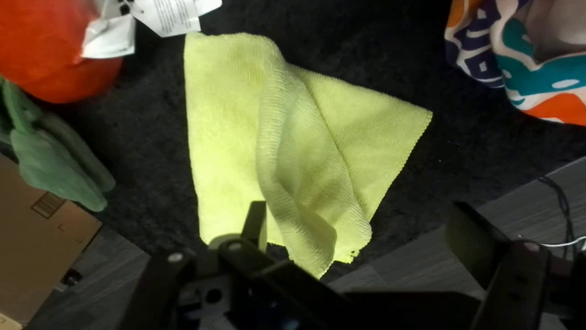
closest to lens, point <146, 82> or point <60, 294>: point <146, 82>
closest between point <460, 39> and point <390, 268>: point <460, 39>
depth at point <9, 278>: 55.8 centimetres
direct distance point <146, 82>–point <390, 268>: 142.5 centimetres
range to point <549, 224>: 134.5 centimetres
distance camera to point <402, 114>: 22.4 centimetres
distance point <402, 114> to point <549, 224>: 149.0 centimetres
